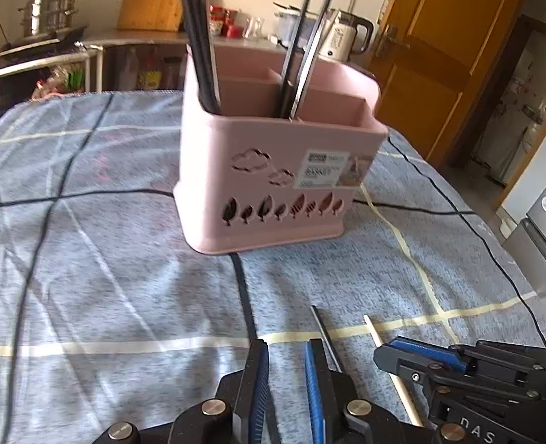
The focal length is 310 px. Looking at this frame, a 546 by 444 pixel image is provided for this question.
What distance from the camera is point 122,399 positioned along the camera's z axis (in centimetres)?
13.2

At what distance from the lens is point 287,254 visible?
0.247 meters

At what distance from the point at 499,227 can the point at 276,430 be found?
272.0cm

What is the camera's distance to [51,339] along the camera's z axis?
0.473 ft

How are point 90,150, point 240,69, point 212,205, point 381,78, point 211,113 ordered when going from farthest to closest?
1. point 381,78
2. point 90,150
3. point 240,69
4. point 212,205
5. point 211,113

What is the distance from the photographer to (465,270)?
11.27 inches

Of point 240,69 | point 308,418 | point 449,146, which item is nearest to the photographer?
point 308,418

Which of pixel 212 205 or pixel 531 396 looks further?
pixel 212 205

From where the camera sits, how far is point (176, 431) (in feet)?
0.200

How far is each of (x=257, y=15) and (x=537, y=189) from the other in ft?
8.271

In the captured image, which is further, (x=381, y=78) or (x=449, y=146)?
(x=449, y=146)

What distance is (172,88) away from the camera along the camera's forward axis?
136.1cm

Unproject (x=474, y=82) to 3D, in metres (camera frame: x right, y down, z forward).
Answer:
(1.139, -0.876, 1.377)

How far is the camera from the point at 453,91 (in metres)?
1.419

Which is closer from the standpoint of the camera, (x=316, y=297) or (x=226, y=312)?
(x=226, y=312)

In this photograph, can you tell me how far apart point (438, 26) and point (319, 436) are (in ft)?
5.562

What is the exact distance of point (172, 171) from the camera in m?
0.301

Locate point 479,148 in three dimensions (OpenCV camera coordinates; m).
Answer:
(2.297, -0.925, 2.847)

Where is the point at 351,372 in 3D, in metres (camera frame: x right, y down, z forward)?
(0.051, 0.097, 0.178)

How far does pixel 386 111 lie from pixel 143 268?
1552 mm

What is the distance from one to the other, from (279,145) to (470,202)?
2.753 metres

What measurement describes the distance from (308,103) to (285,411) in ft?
0.711

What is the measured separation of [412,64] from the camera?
4.193 feet
